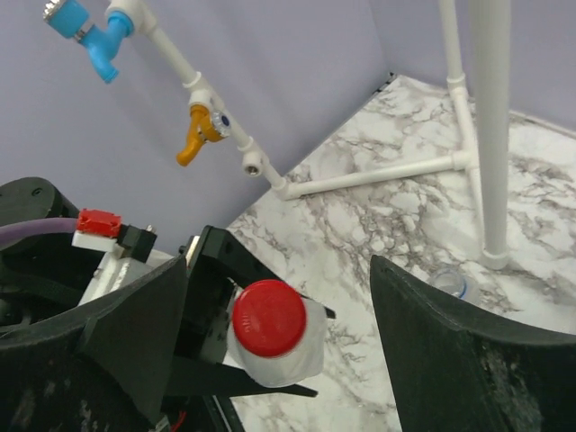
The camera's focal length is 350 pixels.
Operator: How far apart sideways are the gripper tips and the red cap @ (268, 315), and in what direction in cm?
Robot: left 0.3
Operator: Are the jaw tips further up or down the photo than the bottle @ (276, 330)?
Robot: Up.
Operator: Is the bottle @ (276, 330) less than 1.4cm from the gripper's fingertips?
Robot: No.
